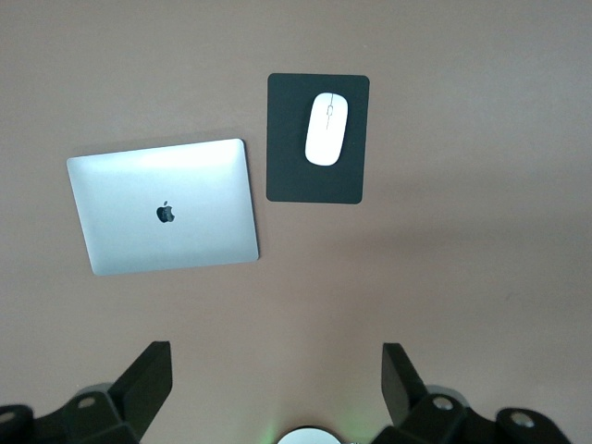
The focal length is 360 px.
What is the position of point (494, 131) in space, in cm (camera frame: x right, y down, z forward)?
(32.5, -15.7, 59.2)

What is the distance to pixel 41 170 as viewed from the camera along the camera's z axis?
0.61 meters

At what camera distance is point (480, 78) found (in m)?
0.57

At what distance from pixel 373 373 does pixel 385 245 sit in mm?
256

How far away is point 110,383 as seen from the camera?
701mm

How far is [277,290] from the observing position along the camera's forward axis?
0.66m

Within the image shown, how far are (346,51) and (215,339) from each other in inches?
22.00

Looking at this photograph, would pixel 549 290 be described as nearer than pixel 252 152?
No

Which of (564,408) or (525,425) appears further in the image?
(564,408)

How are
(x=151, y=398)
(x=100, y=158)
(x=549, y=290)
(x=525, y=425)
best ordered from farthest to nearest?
(x=549, y=290), (x=100, y=158), (x=151, y=398), (x=525, y=425)

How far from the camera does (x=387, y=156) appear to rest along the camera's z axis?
0.60 metres

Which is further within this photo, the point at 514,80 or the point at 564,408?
the point at 564,408

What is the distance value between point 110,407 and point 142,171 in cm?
56.5

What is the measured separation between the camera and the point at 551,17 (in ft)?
1.82

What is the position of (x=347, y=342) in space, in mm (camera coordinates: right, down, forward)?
(92, 221, 677)

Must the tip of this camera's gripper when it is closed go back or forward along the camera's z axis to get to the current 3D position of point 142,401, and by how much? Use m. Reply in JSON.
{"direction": "back", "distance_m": 0.041}

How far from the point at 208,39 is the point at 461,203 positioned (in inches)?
19.70

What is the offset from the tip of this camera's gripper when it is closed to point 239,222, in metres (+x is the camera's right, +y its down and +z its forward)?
(-0.093, -0.068, 0.459)

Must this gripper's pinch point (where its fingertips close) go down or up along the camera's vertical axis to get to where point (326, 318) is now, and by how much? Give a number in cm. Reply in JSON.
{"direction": "down", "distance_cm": 11.0}

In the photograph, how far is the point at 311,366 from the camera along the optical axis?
689mm

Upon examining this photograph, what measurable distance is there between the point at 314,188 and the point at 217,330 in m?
0.32

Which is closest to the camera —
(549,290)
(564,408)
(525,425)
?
(525,425)

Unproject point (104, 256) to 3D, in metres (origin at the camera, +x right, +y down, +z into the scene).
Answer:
(-0.349, 0.055, 0.641)

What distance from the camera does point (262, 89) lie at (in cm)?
58.2

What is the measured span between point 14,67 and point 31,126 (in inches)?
3.66

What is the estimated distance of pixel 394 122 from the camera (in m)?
0.59

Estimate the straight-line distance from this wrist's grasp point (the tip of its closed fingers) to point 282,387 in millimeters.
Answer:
592
